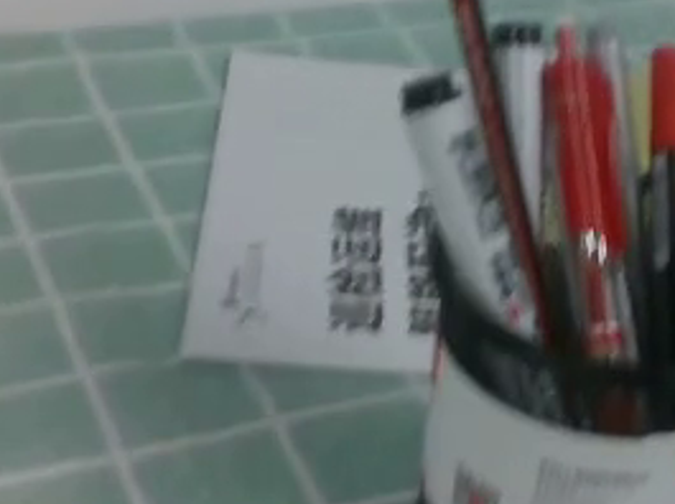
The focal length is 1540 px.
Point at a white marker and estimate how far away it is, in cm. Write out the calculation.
Location: (441, 118)
Edge pixels: (428, 78), (500, 319)
Apparent span = sqrt((500 - 428)^2 + (319 - 78)^2) = 252 px
Real span ≈ 6.0 cm
Depth = focal length * real span / apparent span = 1540 * 6.0 / 252 = 36.7 cm
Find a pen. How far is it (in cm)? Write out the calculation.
Location: (668, 266)
Edge pixels: (667, 47), (670, 360)
Apparent span = sqrt((670 - 667)^2 + (360 - 47)^2) = 313 px
Real span ≈ 7.9 cm
Depth = focal length * real span / apparent span = 1540 * 7.9 / 313 = 38.9 cm
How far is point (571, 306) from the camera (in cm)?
36.6
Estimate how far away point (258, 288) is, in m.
0.522
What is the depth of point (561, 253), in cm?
36.3
